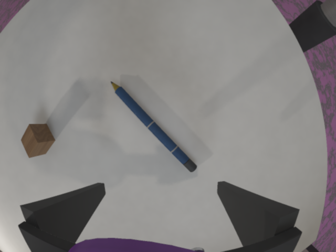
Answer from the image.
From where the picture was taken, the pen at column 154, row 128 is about 15 cm away.
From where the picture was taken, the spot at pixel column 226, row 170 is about 16 cm away.
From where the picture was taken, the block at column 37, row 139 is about 14 cm away.
